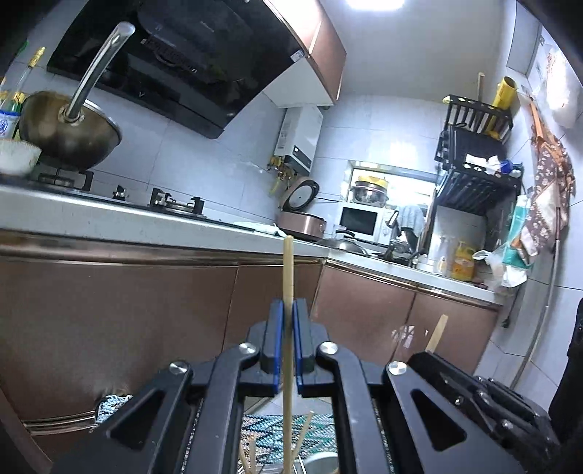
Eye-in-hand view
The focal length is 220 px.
measured depth of the bamboo chopstick located at (288, 270) (cm) ... 12
range to point (168, 327) (cm) ... 37
further back: point (341, 110) or point (271, 395) ... point (341, 110)
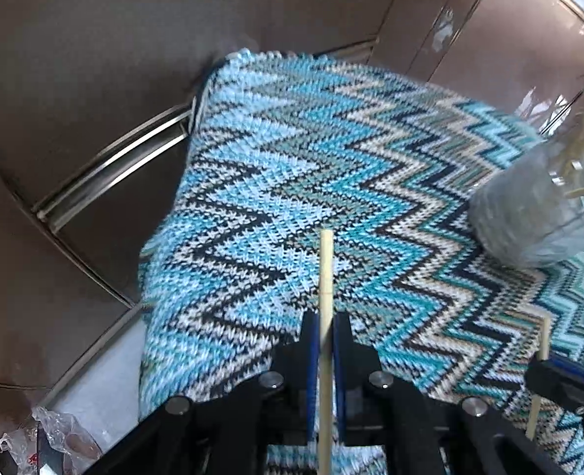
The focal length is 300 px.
measured depth of the zigzag knitted cloth located at (311, 165) (cm) ... 22
range to the pale wooden chopstick located at (326, 274) (cm) ... 13
further back: point (394, 369) or point (241, 115) ... point (241, 115)
